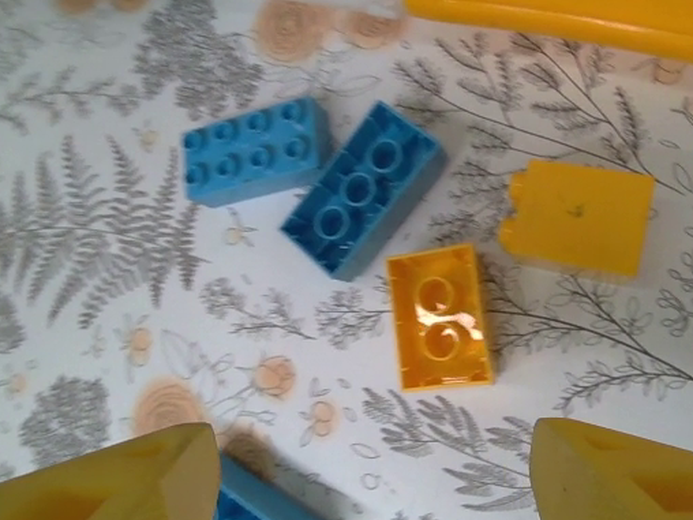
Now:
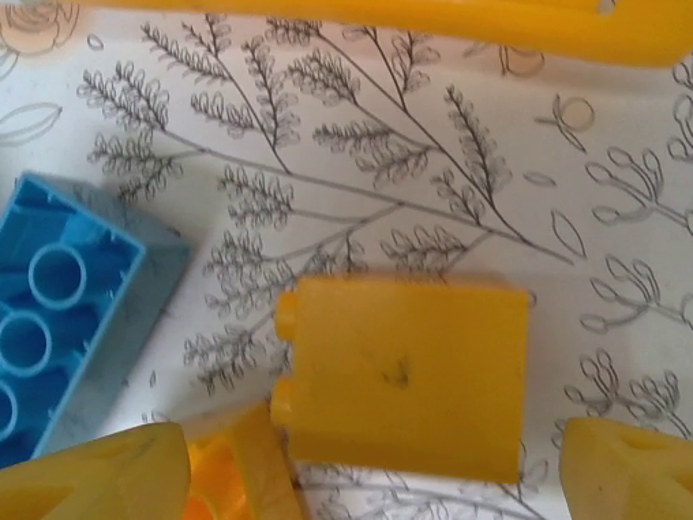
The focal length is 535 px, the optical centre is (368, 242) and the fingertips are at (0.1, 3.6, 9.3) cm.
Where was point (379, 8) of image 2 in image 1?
[591, 32]
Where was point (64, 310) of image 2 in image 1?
[383, 175]
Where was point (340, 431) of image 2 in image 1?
[538, 240]
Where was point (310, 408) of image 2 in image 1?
[523, 229]
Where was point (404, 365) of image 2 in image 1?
[581, 207]
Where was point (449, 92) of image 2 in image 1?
[617, 89]
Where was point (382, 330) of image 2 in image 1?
[571, 189]
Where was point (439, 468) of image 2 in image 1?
[592, 264]
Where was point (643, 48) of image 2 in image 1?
out of view
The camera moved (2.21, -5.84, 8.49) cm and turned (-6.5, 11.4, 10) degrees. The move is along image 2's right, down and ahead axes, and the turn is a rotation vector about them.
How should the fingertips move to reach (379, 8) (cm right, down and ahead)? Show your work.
Match in image 1: (591, 32)
Lens distortion: small
Without the rotation = (591, 32) rotated by (6.5, -11.4, -10) degrees = (439, -55)
Shift in y = -55 - 8 = -63 px
Pixels from centre = -55 - 242 = -297 px
Depth = (focal length · move down - pixels from centre · move ahead) / shift = (535 · (-5.84) - (-297) · 8.49) / (-63) = (-3124.4 - (-2521.53)) / (-63) = -602.87 / (-63) = 9.6 cm
Right of the camera = (x - centre x) · depth / focal length = (379 - 368) · 9.6 / 535 = 0.2 cm
Down from the camera = (y - centre y) · depth / focal length = (8 - 242) · 9.6 / 535 = -4.2 cm
Offset = (right, down, depth) - fingertips = (0.2, -4.2, 9.6) - (0.1, 3.6, 9.3) = (0.1, -7.8, 0.3) cm
If I closed now, would that point be between the fingertips? no
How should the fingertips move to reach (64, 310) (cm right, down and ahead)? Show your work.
Match in image 1: (383, 175)
Lens distortion: small
Without the rotation = (383, 175) rotated by (6.5, -11.4, -10) degrees = (257, 118)
Shift in x = 257 - 64 = 193 px
Pixels from centre = 257 - 368 = -111 px
Depth = (focal length · move right - pixels from centre · move ahead) / shift = (535 · 2.21 - (-111) · 8.49) / 193 = (1182.35 - (-942.39)) / 193 = 2124.74 / 193 = 11.0 cm
Right of the camera = (x - centre x) · depth / focal length = (64 - 368) · 11.0 / 535 = -6.3 cm
Down from the camera = (y - centre y) · depth / focal length = (310 - 242) · 11.0 / 535 = 1.4 cm
Offset = (right, down, depth) - fingertips = (-6.3, 1.4, 11.0) - (0.1, 3.6, 9.3) = (-6.4, -2.2, 1.7) cm
If I closed now, would that point be between the fingertips? no
